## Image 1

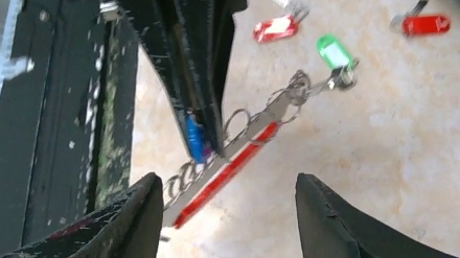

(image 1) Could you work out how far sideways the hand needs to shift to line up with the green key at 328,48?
Right by 0.094 m.
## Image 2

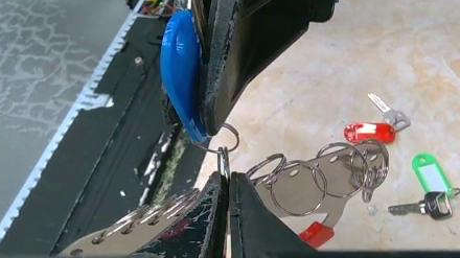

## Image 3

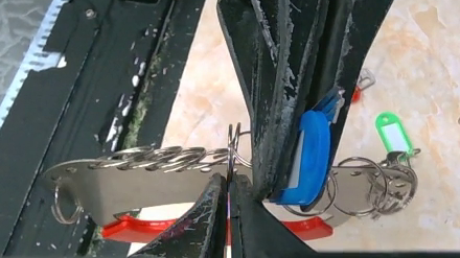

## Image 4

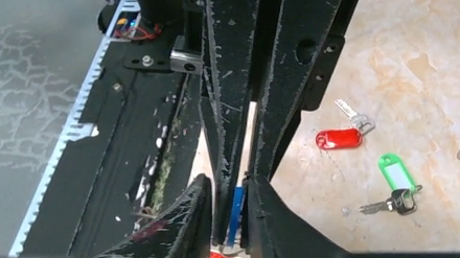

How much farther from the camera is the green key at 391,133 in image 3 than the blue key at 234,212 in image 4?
0.231 m.
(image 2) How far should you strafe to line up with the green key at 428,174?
Right by 0.172 m.
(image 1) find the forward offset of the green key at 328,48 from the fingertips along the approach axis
0.254 m.
